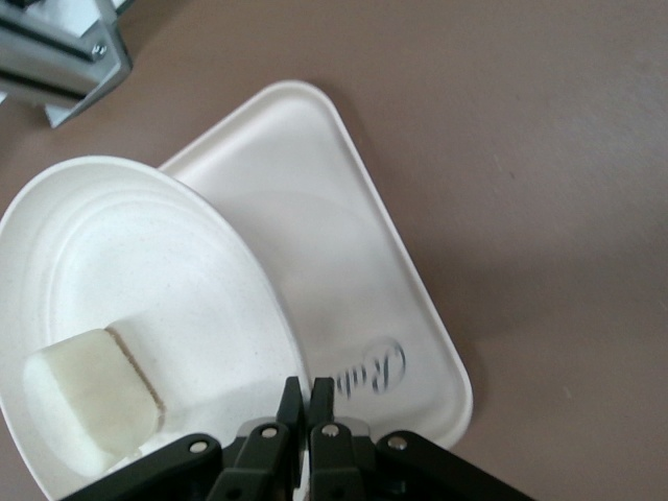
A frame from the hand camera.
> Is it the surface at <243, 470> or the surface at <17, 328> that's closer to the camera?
The surface at <243, 470>
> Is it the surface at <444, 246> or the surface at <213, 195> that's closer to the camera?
The surface at <444, 246>
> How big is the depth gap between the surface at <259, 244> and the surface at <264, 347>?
7.9 cm
